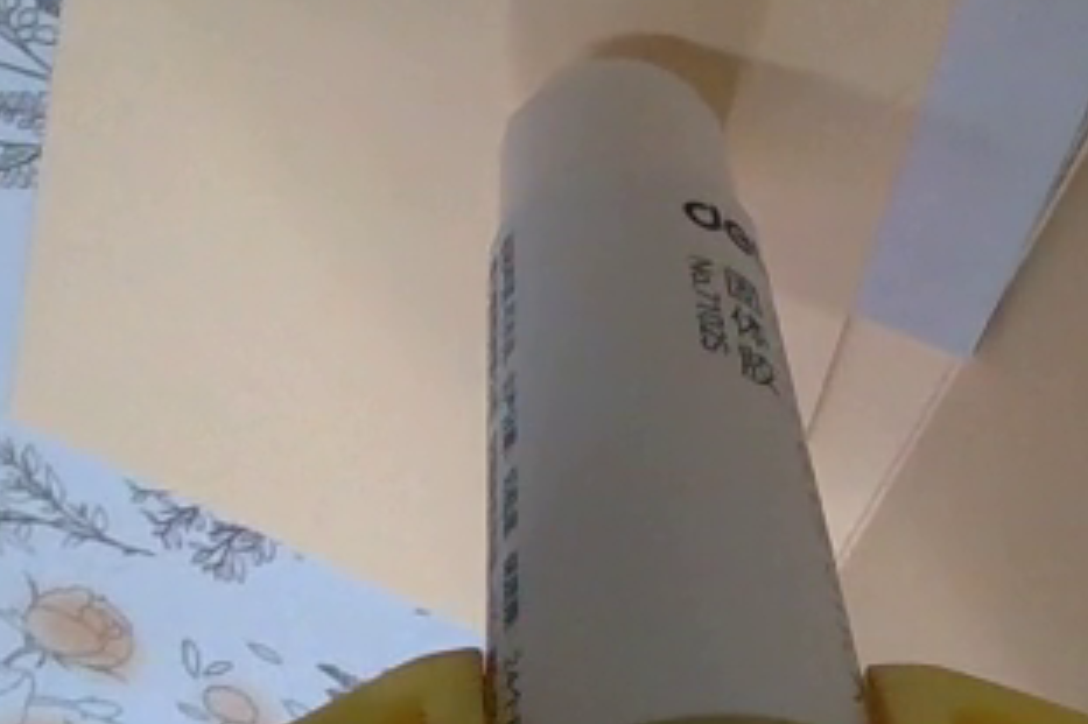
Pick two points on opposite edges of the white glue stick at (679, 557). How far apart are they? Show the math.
Real size ≈ 2.3 cm
Endpoints: (491, 557), (830, 557)
Size in pixels = 830 - 491 = 339 px
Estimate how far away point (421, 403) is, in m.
0.17
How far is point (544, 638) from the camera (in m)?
0.08
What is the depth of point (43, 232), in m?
0.17
